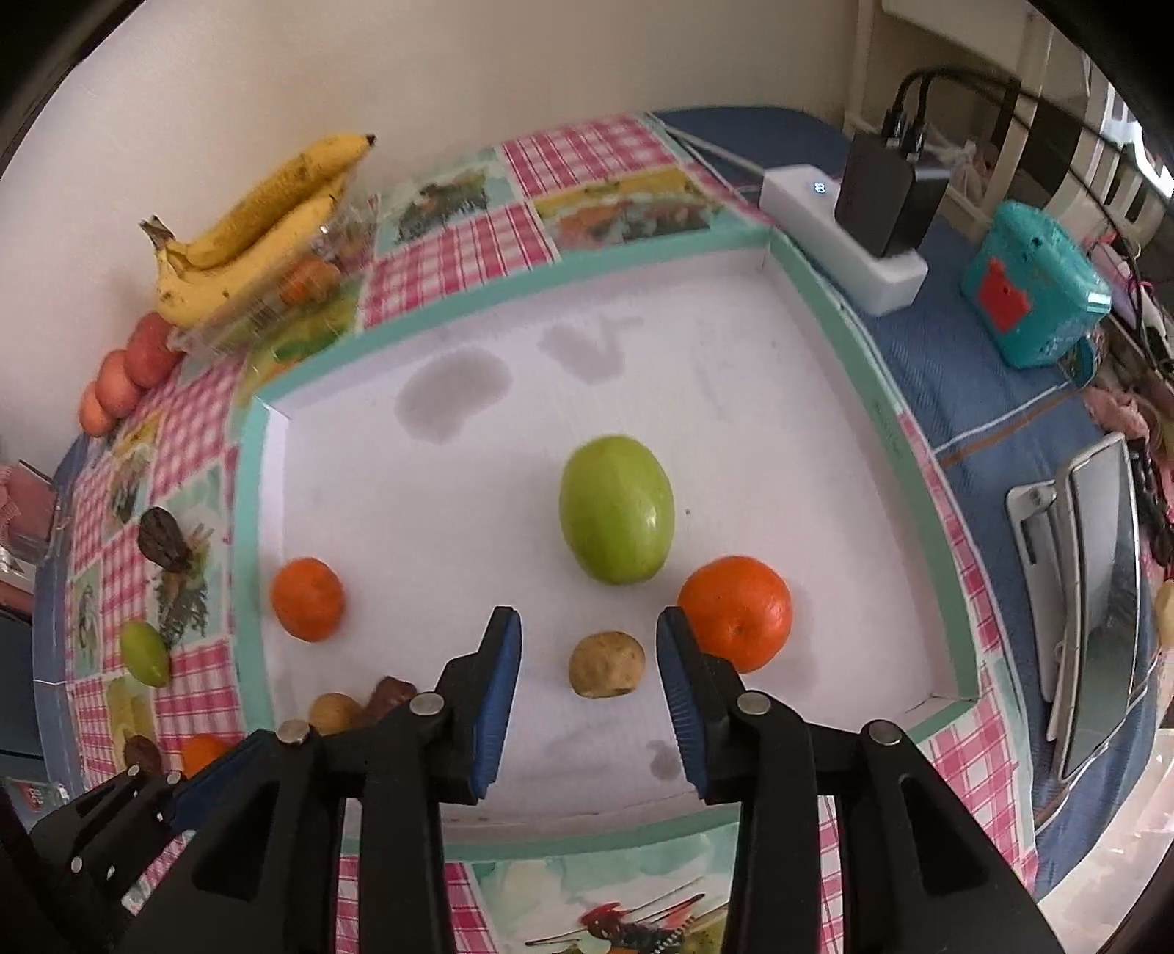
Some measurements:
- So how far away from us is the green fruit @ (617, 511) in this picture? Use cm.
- roughly 13.8 cm
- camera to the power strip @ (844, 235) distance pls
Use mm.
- roughly 184 mm
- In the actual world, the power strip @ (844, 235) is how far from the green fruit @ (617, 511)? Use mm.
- roughly 205 mm
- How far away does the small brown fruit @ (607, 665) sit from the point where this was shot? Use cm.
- roughly 13.8 cm
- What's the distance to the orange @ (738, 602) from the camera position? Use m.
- roughly 0.127 m
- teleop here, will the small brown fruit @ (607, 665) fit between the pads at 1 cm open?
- nope
